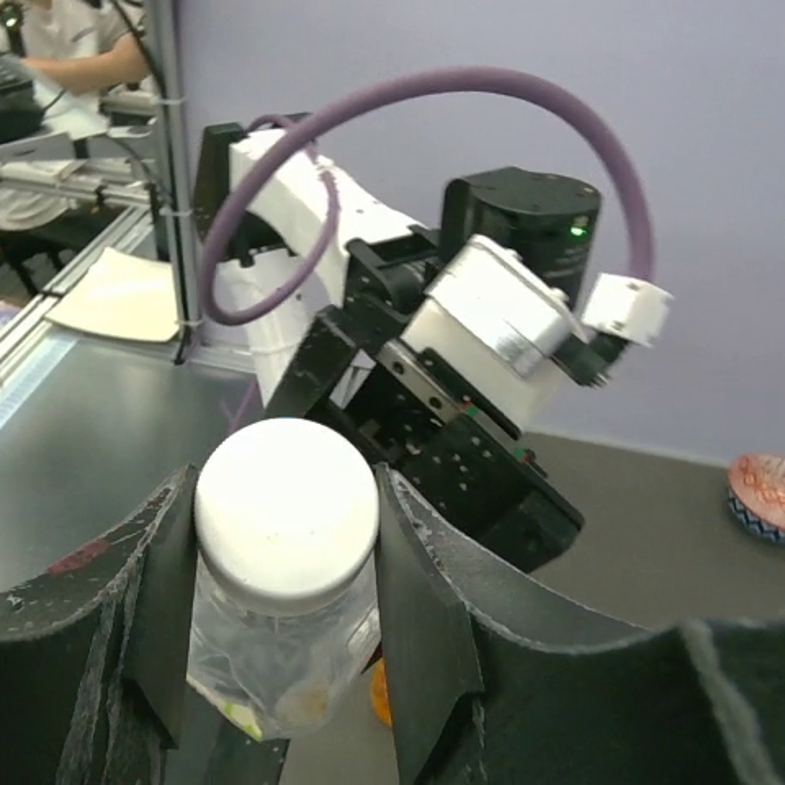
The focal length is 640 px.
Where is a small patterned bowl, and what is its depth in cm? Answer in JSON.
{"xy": [782, 502], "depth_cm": 73.8}
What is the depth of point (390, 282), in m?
0.342
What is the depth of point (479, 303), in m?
0.200
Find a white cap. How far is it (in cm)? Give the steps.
Location: (287, 499)
Opposite edges: (287, 419), (287, 615)
Size in the image = 615 − 419 = 196 px
Real size ≈ 4.0 cm
Distance from the camera = focal length × real size / size in the image = 640 × 4.0 / 196 = 13.1 cm
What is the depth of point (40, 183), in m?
1.342
